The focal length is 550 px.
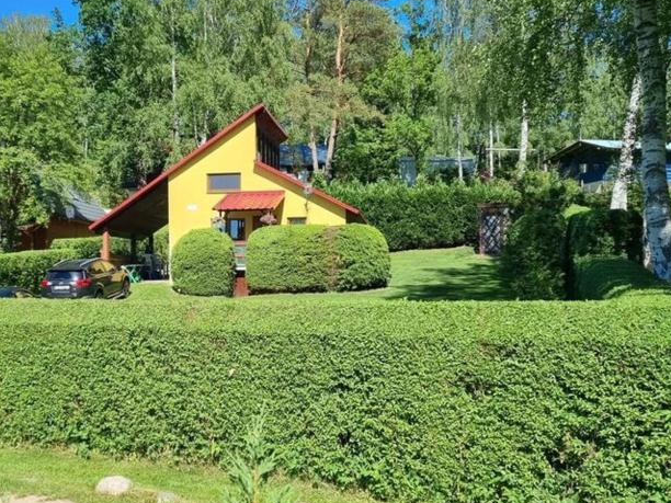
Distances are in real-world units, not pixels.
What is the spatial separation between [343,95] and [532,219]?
2865 centimetres

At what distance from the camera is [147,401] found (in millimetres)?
5424

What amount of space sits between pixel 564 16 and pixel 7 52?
2728 centimetres

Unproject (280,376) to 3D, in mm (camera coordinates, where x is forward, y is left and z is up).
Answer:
(5020, 508, -1146)

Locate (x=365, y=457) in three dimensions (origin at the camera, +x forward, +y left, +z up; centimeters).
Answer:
(480, -26, -181)

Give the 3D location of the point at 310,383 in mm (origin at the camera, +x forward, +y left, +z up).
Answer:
(4951, 223, -1189)

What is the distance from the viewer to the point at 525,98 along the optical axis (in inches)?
444

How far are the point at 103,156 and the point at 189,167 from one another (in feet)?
54.8

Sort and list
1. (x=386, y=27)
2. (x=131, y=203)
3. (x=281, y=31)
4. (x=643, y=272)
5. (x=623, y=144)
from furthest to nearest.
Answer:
(x=386, y=27) → (x=281, y=31) → (x=131, y=203) → (x=623, y=144) → (x=643, y=272)

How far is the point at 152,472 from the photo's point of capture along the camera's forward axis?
524 cm

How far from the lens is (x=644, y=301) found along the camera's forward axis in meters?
4.49

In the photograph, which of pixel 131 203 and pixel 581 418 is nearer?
pixel 581 418

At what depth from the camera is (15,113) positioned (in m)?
26.3

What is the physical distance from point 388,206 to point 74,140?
16932 millimetres

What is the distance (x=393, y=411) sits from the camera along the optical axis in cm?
471

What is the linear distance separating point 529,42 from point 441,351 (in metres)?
8.06

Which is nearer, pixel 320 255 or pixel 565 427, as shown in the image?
pixel 565 427

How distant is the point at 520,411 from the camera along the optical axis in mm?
4371

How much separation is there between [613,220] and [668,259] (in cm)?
290

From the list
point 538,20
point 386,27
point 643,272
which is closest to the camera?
point 643,272

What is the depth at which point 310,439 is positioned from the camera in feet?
16.2

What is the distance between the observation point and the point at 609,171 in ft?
109

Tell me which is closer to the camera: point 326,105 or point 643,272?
point 643,272
